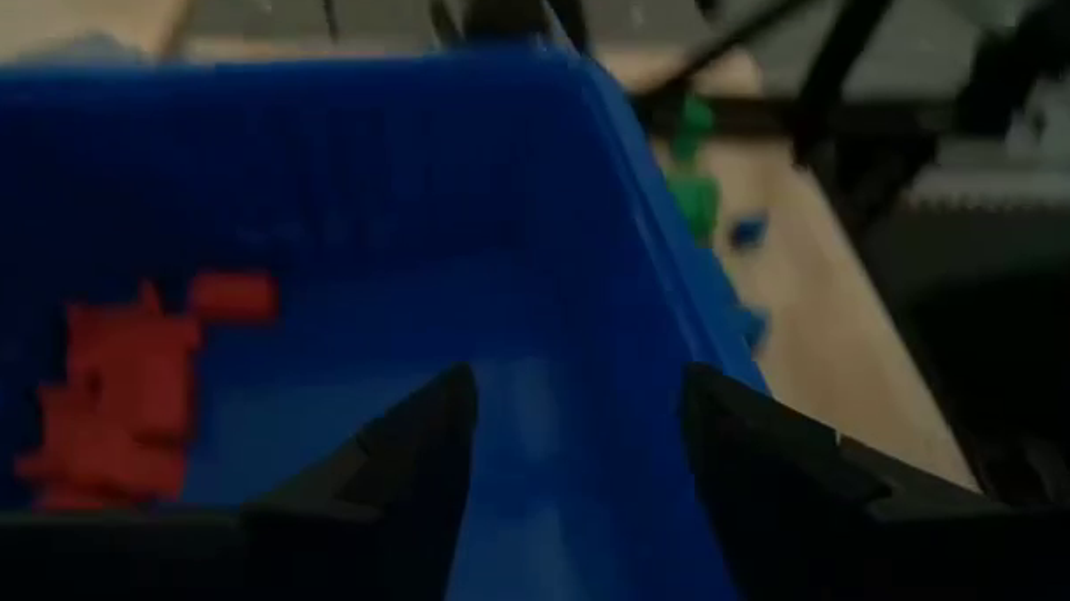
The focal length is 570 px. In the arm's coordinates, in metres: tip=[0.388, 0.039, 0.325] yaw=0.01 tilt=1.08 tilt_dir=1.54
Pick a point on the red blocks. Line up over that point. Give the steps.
Red blocks: pixel (131, 381)
Spot straight below the gripper: below the picture
Error right in the picture ≈ -0.283 m
Error up in the picture ≈ 0.165 m
Picture right, in the arm's axes = (cos(yaw), sin(yaw)) = (cos(0.01), sin(0.01)) = (1.000, 0.010)
Picture up, in the arm's axes = (-sin(yaw), cos(yaw)) = (-0.010, 1.000)
Move = error right × picture right + error up × picture up = -0.283 × (1.000, 0.010) + 0.165 × (-0.010, 1.000) = (-0.285, 0.162) m
Target = tip + move = (0.388, 0.039) + (-0.285, 0.162) = (0.103, 0.201) m
Distance to move = √((-0.285)² + 0.162²) = 0.328 m
Lined up to begin with (within 0.02 m)? 0.328 ≥ 0.02, so no
